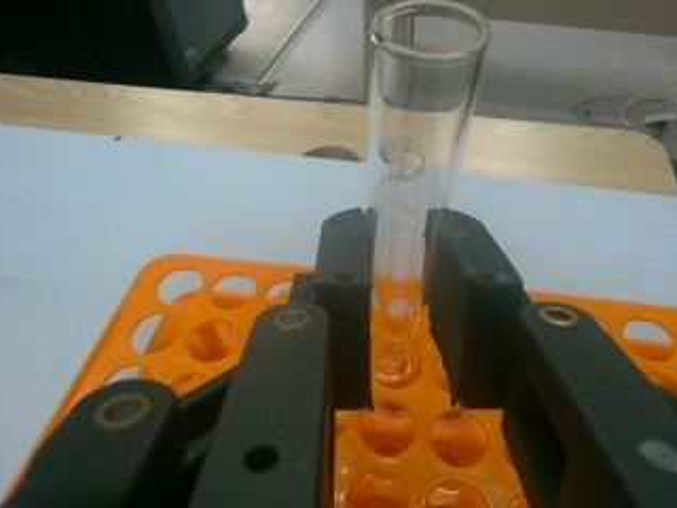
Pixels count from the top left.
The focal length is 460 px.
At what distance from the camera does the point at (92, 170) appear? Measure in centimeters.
Approx. 32.2 centimeters.
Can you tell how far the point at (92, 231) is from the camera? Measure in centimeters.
Approx. 28.3 centimeters.
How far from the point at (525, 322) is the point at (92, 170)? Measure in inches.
Approx. 12.8 inches.
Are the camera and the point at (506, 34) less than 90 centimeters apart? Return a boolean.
False
